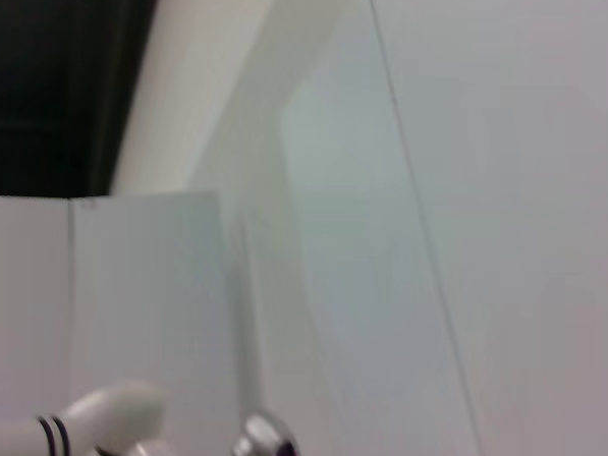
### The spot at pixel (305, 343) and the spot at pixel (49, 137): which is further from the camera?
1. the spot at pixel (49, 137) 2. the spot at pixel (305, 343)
1.

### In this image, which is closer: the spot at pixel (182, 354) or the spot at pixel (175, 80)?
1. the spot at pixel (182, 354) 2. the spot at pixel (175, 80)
1.

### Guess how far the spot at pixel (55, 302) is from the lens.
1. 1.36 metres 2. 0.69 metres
1.

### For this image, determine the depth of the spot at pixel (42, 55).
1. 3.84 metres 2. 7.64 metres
1.

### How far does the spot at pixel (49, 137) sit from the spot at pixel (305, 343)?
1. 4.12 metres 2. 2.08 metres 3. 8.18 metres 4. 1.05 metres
1.

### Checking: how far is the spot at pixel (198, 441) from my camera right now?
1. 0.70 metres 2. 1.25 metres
2.

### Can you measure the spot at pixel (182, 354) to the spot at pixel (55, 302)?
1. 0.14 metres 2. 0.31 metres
2.

